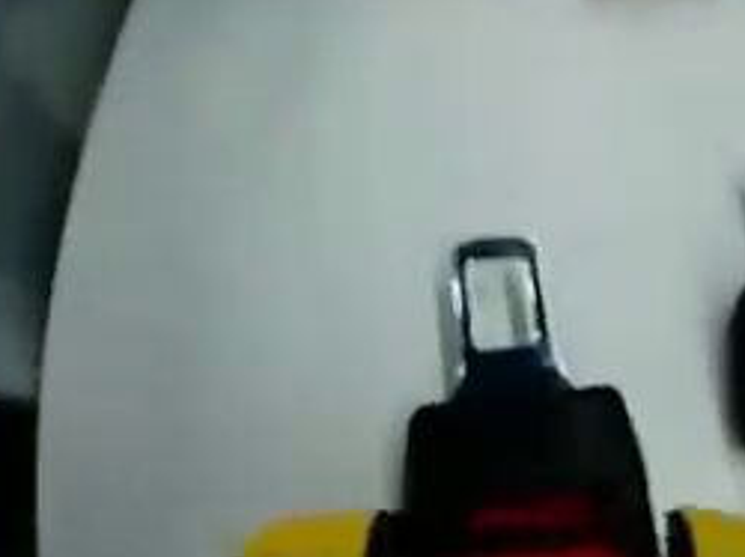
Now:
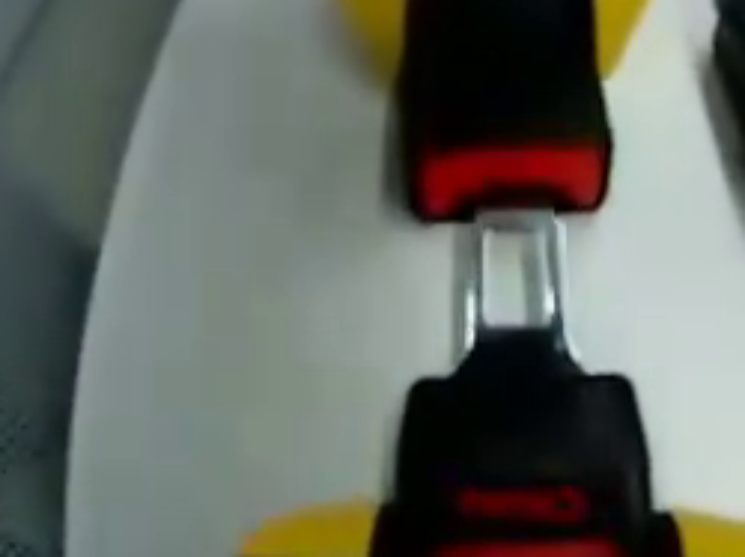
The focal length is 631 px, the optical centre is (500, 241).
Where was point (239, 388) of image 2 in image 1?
[227, 76]
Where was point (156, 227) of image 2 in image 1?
[171, 5]
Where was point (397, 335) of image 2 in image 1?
[339, 36]
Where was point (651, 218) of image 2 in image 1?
out of view
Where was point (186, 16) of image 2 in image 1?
out of view
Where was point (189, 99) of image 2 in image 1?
out of view
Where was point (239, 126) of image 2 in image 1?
out of view
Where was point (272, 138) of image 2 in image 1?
out of view
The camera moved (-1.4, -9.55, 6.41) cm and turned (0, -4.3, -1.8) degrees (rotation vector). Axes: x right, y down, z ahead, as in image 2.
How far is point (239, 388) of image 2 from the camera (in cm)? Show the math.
Same point in image 1: (227, 76)
Lens distortion: too large to triangulate
Depth by eye ≈ 14.1 cm
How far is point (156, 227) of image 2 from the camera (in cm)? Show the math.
Same point in image 1: (171, 5)
Lens distortion: too large to triangulate
Depth by eye ≈ 16.3 cm
